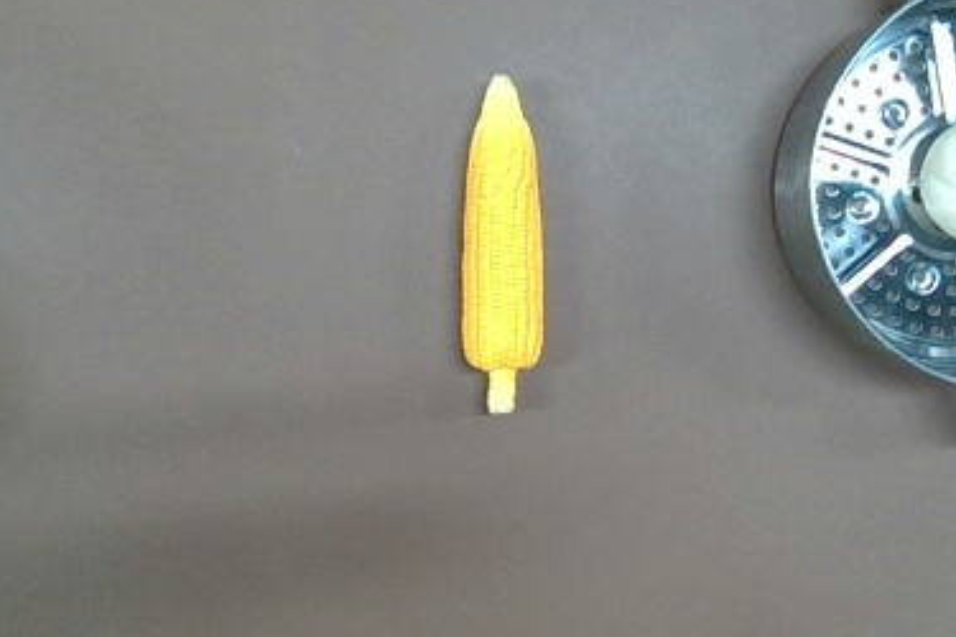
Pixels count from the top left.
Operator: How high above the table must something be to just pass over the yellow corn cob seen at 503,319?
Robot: 42 mm
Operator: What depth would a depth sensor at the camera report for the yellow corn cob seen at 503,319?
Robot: 592 mm
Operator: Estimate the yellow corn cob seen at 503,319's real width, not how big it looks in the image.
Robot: 46 mm
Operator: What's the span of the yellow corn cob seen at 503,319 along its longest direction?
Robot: 204 mm
